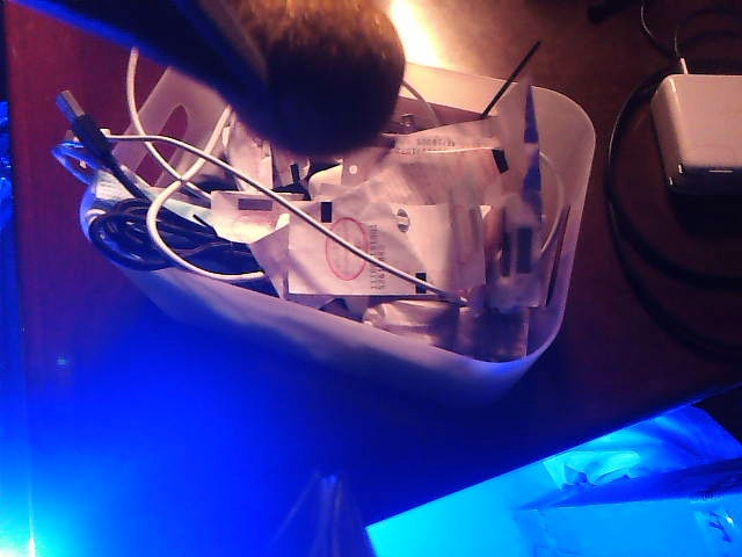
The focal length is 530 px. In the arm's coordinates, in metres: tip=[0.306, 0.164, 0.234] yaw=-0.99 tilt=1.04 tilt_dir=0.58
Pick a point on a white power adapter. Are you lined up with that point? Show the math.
White power adapter: at (697, 109)
Spot straight below the gripper: (360, 529)
Offset right in the picture ~ 0.206 m
Offset up in the picture ~ 0.241 m
Picture right, in the arm's axes = (cos(yaw), sin(yaw)) = (cos(-0.99), sin(-0.99)) = (0.549, -0.836)
Picture up, in the arm's axes = (-sin(yaw), cos(yaw)) = (0.836, 0.549)
Move = offset right * picture right + offset up * picture up = 0.206 * (0.549, -0.836) + 0.241 * (0.836, 0.549) = (0.315, -0.040) m
New position = tip + move = (0.306, 0.164) + (0.315, -0.040) = (0.621, 0.124) m
Length of the move = sqrt(0.315**2 + (-0.040)**2) = 0.318 m
Lined up (within 0.02 m)? 0.318 >= 0.02, so no
